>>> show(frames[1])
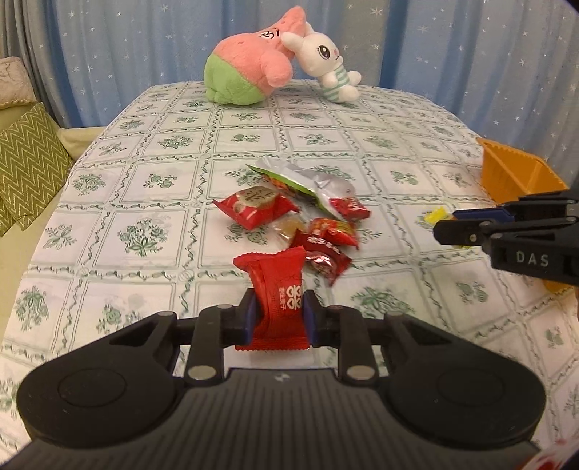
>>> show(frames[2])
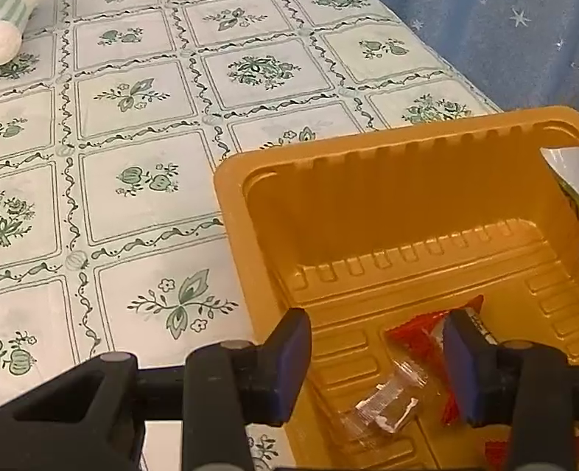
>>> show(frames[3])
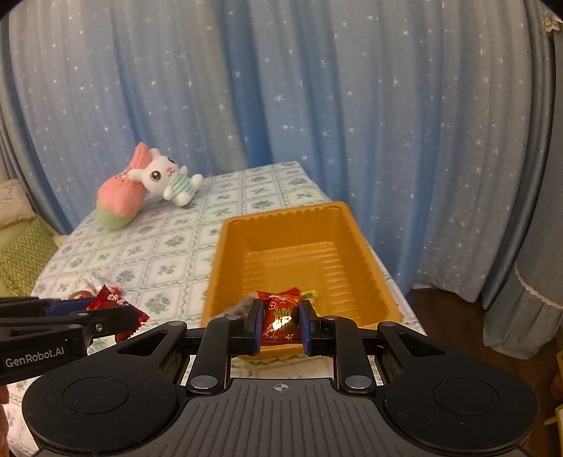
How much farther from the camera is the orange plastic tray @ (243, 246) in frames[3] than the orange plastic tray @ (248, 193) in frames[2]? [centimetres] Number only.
21.2
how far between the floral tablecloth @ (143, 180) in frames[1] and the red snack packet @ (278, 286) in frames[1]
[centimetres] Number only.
23.2
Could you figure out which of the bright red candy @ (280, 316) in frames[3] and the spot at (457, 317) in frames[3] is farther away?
spot at (457, 317) in frames[3]
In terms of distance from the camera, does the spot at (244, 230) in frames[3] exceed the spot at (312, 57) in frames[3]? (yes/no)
No.
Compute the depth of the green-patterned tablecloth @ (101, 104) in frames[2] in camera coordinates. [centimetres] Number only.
36.9
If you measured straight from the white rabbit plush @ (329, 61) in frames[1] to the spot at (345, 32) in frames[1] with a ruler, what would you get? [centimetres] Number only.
29.0
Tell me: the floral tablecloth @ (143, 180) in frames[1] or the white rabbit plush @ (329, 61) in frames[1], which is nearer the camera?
floral tablecloth
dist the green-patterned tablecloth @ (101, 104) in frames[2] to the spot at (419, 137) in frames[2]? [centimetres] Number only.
22.8
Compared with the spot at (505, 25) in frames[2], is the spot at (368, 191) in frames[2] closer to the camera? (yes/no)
Yes.
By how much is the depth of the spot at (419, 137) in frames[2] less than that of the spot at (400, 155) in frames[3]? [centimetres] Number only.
52.0
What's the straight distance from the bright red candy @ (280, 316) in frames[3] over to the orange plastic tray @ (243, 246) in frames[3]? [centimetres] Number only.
34.1
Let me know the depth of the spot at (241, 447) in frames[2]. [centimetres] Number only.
7.2
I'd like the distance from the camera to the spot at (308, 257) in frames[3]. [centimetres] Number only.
44.3
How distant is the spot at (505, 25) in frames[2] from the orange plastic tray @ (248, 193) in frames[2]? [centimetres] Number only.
66.6
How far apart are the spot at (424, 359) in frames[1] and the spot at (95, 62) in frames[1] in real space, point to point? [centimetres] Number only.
122.3
